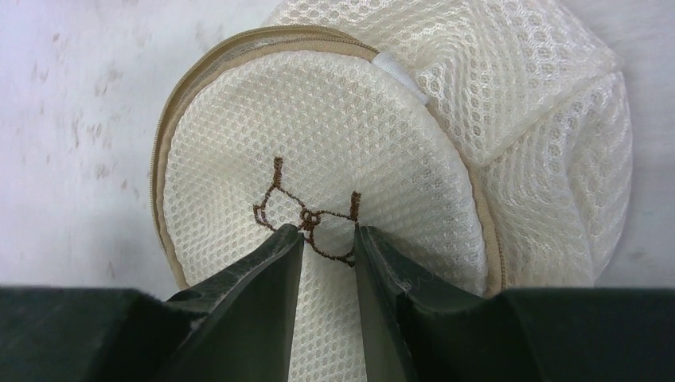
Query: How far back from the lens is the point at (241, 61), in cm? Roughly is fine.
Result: Roughly 14 cm from the viewpoint.
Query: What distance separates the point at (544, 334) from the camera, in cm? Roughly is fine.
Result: 3 cm from the camera.
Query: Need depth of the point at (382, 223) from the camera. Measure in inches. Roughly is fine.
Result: Maybe 5 in.
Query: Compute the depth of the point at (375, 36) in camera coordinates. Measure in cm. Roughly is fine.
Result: 13 cm or so.
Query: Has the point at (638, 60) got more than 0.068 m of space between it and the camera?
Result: Yes.
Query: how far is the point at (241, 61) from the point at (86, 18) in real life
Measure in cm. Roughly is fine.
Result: They're about 23 cm apart.
